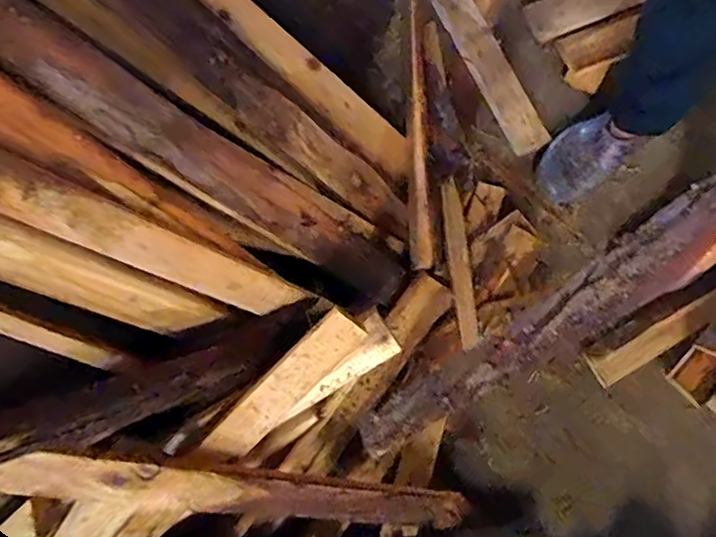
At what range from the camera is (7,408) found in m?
0.486

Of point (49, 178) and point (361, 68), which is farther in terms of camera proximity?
point (361, 68)

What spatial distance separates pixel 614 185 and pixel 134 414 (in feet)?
2.105

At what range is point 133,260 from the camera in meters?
0.504

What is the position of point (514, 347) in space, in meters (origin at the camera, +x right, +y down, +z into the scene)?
(0.105, 0.053, 0.364)

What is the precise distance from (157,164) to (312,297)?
201 mm

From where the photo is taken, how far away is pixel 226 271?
55.5 centimetres

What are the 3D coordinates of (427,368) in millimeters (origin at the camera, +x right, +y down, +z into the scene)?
(85, 119, 661)

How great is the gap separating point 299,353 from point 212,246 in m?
0.130

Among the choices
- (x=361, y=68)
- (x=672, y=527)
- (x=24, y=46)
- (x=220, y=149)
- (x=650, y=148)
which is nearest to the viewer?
(x=24, y=46)

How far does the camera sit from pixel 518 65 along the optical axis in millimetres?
794

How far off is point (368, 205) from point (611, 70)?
0.405m

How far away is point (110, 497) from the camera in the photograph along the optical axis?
51.9 cm

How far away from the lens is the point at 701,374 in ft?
2.073

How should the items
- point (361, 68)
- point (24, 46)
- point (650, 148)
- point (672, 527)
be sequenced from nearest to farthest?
point (24, 46)
point (672, 527)
point (650, 148)
point (361, 68)

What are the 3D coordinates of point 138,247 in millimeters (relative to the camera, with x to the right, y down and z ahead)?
(-184, -18, 502)

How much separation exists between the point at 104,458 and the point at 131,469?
0.95 inches

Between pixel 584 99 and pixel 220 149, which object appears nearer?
pixel 220 149

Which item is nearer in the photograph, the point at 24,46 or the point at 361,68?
the point at 24,46

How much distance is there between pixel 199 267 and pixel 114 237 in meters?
0.079

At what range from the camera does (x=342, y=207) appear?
68.3 centimetres

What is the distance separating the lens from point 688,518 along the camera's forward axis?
625mm

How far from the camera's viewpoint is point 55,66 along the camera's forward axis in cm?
44.4
